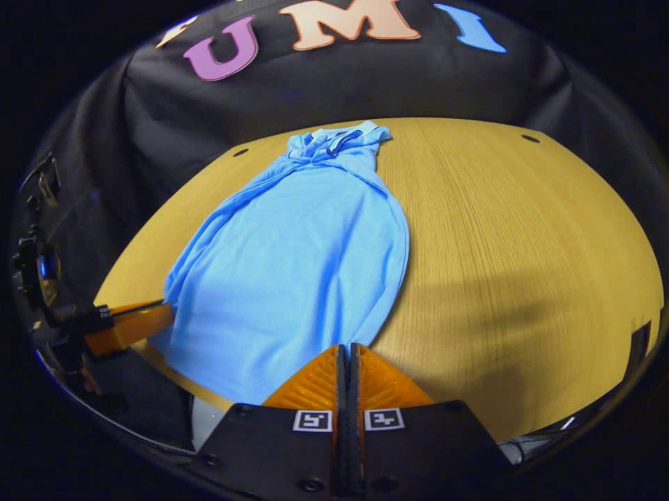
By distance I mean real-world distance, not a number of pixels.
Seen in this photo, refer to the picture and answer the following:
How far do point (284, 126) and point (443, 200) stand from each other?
0.62 meters

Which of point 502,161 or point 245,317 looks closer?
point 245,317

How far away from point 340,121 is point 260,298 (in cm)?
63.3

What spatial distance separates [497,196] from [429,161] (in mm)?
129

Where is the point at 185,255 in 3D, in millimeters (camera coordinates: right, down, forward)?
(-211, 7, 265)

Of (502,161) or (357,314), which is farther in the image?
(502,161)

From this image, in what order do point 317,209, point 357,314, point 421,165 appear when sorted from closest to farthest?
point 357,314
point 317,209
point 421,165

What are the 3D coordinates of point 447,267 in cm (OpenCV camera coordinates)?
(9.8, 1.6, 17.5)

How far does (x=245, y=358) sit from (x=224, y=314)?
0.06 m

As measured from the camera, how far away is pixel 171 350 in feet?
0.56

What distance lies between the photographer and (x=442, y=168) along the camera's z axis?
0.28 m

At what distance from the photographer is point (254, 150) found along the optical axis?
0.56 metres

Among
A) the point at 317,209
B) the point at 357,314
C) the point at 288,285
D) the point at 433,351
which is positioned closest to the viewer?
the point at 433,351

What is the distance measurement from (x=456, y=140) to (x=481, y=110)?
12.00 inches

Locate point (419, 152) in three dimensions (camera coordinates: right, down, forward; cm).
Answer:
(14.4, -19.2, 33.0)

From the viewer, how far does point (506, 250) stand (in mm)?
168

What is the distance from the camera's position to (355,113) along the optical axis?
544 millimetres

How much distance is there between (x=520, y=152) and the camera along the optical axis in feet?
0.95

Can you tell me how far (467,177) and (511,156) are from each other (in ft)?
0.55

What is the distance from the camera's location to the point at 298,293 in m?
0.19

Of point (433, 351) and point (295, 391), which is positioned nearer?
point (295, 391)

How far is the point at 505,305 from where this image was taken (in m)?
0.14

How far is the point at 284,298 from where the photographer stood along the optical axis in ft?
0.63
